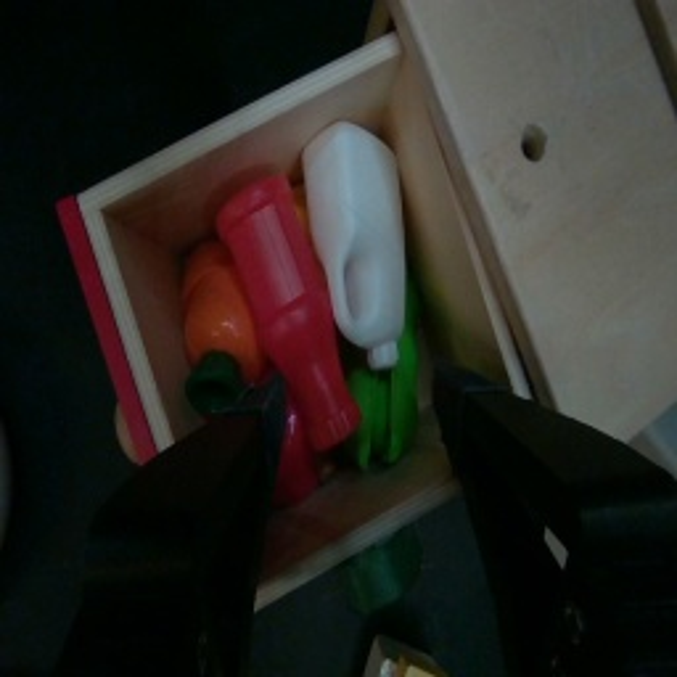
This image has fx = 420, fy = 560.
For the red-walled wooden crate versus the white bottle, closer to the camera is the red-walled wooden crate.
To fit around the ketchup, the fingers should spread 2.7 centimetres.
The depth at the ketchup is 14.4 centimetres.
